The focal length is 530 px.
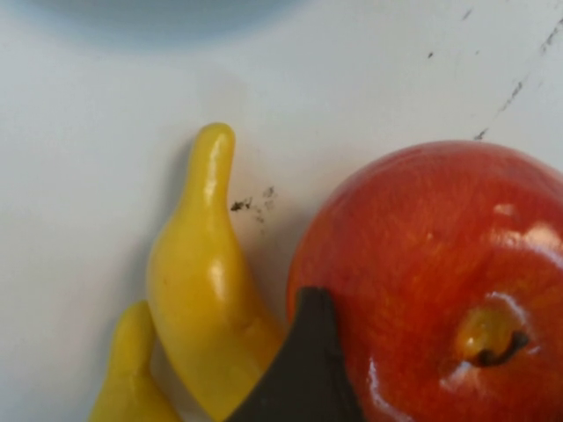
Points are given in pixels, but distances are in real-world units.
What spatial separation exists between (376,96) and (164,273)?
3.37 inches

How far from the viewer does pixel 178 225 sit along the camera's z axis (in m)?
0.165

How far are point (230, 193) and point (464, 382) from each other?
99mm

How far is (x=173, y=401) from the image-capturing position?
0.640 feet

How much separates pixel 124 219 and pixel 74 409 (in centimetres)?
7.6

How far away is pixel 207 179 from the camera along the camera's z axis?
0.539ft

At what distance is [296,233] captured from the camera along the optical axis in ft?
0.584

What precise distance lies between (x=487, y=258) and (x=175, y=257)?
0.303 feet

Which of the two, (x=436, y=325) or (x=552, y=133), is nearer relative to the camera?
(x=436, y=325)

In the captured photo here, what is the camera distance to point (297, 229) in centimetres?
17.8

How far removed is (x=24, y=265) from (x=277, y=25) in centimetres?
12.3

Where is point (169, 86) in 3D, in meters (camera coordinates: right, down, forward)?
(-0.036, -0.043, 0.175)

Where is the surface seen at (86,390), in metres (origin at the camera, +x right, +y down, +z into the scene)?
(-0.071, 0.064, 0.199)

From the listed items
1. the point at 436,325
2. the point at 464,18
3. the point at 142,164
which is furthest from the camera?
the point at 142,164

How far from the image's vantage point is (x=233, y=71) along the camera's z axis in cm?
17.1

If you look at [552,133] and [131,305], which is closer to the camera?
[552,133]

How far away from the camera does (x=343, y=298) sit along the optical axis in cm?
10.9

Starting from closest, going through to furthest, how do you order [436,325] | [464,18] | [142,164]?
[436,325] → [464,18] → [142,164]

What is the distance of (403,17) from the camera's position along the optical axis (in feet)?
0.530

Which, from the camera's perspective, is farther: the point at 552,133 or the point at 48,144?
the point at 48,144

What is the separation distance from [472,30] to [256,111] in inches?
2.74

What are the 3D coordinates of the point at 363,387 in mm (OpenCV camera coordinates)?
(17, 33, 104)

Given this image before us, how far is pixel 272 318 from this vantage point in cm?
17.4
